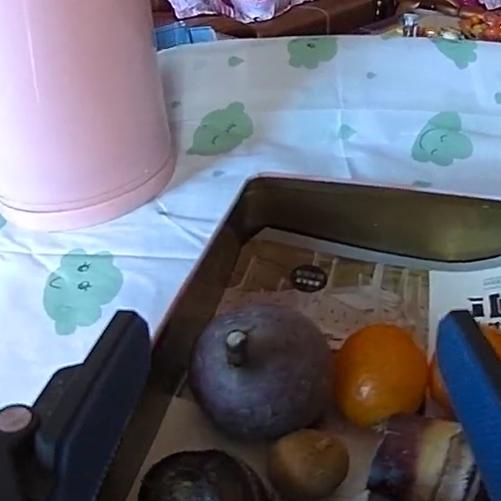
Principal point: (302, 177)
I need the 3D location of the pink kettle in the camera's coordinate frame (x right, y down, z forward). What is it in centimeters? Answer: (-13.3, -8.8, 24.7)
